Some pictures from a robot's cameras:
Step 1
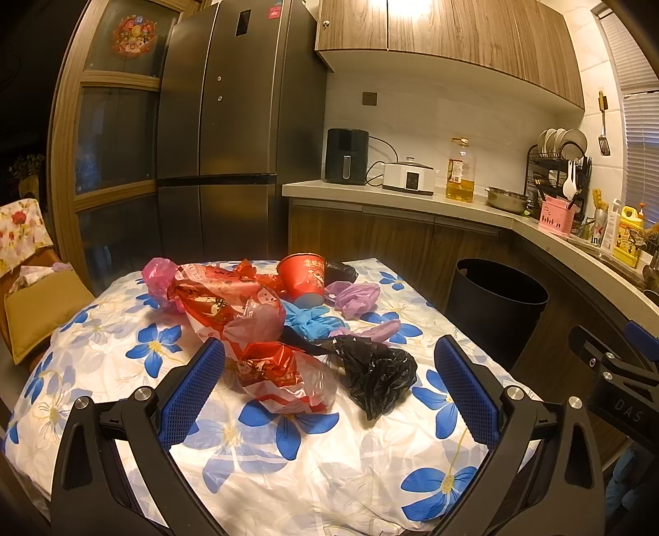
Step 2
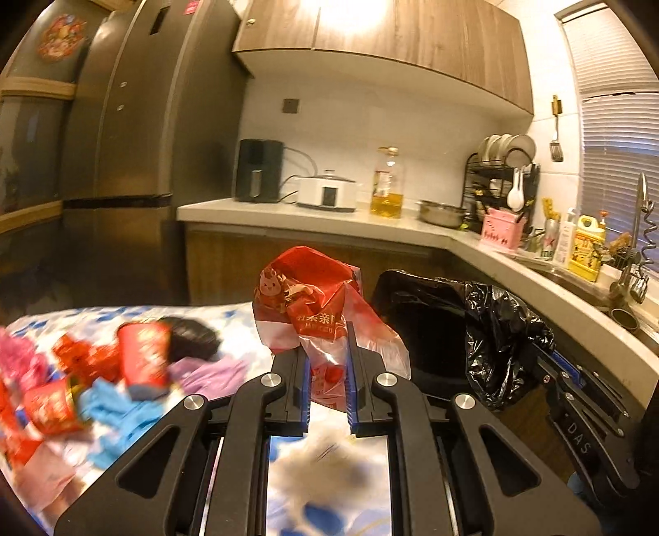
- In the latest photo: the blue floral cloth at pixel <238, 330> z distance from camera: 17.3 in
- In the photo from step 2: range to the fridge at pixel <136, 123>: 22.4 in
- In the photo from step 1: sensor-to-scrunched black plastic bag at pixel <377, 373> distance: 9.2 in
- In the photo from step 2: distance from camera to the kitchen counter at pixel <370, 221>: 33.3 in
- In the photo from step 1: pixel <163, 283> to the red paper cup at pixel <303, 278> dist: 8.6 in
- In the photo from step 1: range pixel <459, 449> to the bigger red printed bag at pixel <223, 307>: 11.6 in
